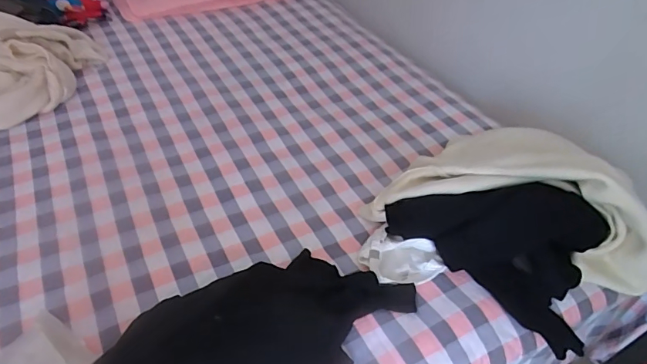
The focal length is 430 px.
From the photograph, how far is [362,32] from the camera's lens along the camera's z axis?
1.700 m

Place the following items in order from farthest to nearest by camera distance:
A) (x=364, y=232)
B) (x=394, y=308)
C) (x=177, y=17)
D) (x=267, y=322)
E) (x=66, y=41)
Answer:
(x=177, y=17) → (x=66, y=41) → (x=364, y=232) → (x=394, y=308) → (x=267, y=322)

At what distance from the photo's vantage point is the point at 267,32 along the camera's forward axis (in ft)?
5.276

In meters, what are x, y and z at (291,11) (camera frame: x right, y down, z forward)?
(-0.133, -0.679, 1.751)

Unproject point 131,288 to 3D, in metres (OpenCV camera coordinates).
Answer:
(-0.367, 0.203, 0.786)

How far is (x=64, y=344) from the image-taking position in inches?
26.03

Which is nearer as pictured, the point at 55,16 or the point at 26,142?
the point at 26,142

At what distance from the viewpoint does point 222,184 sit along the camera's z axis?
40.53 inches

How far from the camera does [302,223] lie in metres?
0.955

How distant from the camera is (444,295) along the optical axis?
2.749 ft

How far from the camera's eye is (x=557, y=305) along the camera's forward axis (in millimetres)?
846

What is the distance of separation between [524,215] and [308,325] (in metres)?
0.446

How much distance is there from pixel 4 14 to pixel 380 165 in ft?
4.079

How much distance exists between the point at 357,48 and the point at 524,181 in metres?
0.876

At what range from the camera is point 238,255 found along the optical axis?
2.866 feet

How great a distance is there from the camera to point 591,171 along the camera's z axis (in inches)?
32.49

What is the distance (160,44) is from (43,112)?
20.51 inches

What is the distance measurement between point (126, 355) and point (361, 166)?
2.276 feet

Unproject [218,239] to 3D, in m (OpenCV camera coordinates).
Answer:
(-0.226, 0.124, 0.903)

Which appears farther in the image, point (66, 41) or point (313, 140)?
point (66, 41)

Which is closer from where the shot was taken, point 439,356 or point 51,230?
point 439,356

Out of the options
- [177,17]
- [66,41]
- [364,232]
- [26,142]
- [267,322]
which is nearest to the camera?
[267,322]

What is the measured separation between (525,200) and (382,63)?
797mm
